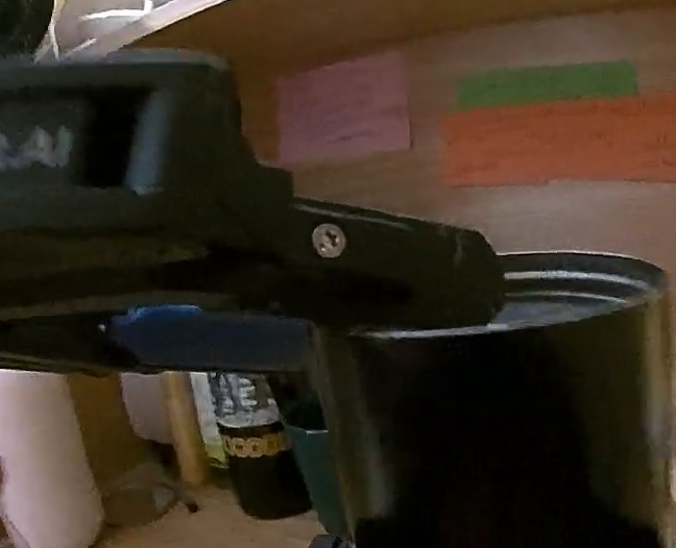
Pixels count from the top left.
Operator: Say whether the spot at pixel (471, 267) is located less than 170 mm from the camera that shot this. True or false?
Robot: true
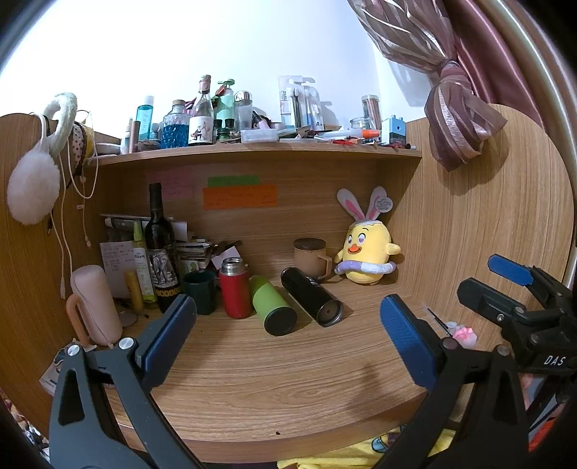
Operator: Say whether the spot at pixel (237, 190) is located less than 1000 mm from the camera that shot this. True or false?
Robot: true
